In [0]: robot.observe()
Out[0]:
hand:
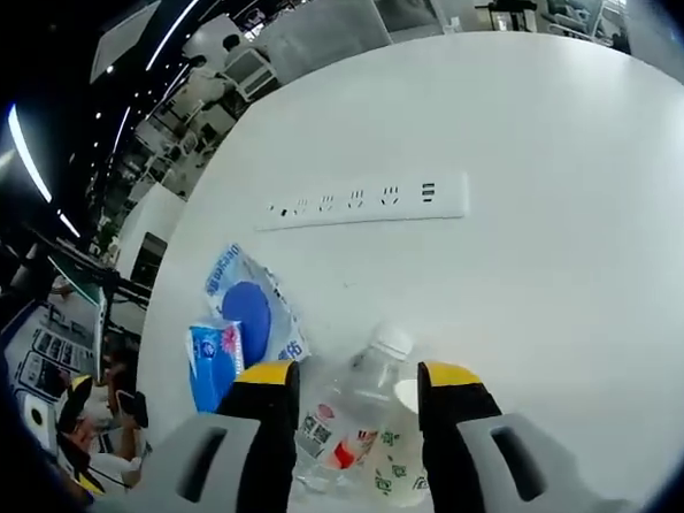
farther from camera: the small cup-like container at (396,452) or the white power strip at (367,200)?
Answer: My answer is the white power strip.
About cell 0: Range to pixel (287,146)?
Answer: It's about 17.3 inches away.
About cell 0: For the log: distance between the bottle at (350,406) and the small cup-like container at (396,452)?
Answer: Estimated: 1.8 inches.
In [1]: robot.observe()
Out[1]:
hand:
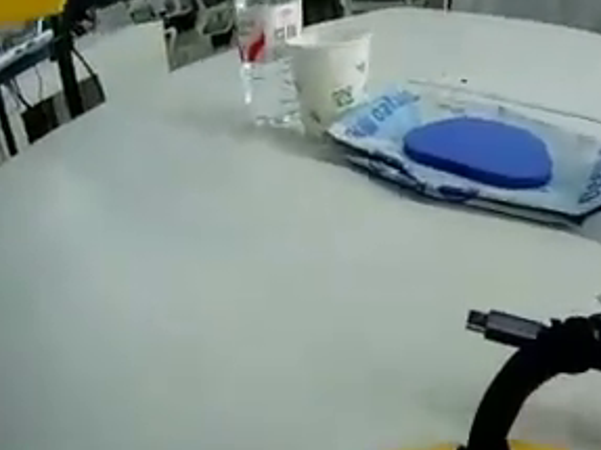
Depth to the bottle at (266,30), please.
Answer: About 14.2 inches from the camera.
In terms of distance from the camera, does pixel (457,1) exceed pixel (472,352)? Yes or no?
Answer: yes
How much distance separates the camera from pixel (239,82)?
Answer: The camera is 23.1 inches from pixel (239,82).
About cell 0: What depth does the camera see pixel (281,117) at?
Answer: 21.4 inches or so.
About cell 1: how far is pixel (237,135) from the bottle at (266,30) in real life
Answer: Estimated: 4.0 inches.
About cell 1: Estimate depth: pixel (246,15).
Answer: Approximately 14.3 inches.
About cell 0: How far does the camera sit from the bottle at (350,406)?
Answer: Its depth is about 5.5 inches.
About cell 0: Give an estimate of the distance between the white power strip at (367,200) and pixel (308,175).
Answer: Around 5.0 inches.
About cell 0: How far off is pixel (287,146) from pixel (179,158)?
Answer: approx 182.8 inches
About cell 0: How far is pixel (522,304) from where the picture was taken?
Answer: I'd say 6.0 inches.
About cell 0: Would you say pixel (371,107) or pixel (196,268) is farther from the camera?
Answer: The farther one is pixel (196,268).
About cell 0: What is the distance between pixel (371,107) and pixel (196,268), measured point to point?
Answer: Approximately 17.7 inches.
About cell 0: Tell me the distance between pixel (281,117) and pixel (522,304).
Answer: ~25.0 inches
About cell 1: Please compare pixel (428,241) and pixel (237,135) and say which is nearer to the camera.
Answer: Pixel (428,241) is closer.
